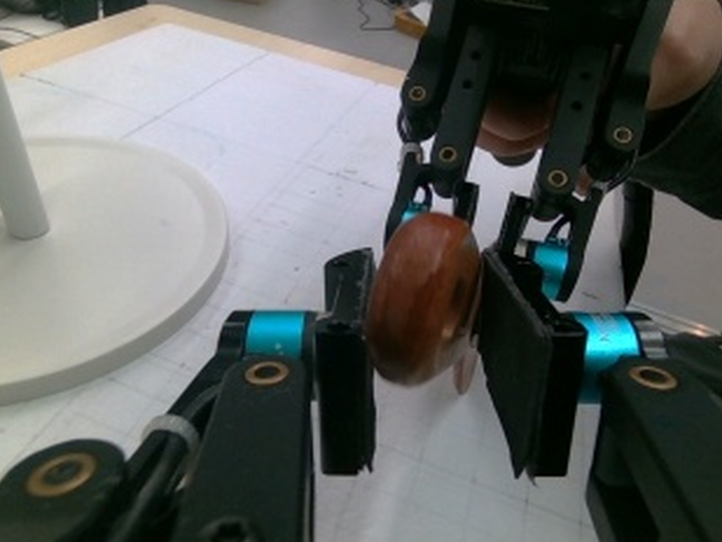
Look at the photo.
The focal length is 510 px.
Which sits in front relative to the camera, the spot at (498,480) or the spot at (470,391)?
Answer: The closer one is the spot at (498,480).
Say the depth of the spot at (286,143). Measure in cm. Round it.
Answer: The spot at (286,143) sits about 41 centimetres away.
Depth-wise, which is further back, the spot at (223,288) or the spot at (213,164)?
Answer: The spot at (213,164) is the farther one.
Which is nearest the camera out of the spot at (220,255) and the spot at (260,131)?
Answer: The spot at (220,255) is closer.
What is the Euclidean distance between the spot at (223,288) and the spot at (286,143) (cm)? Round it.
Answer: Looks like 17 centimetres.
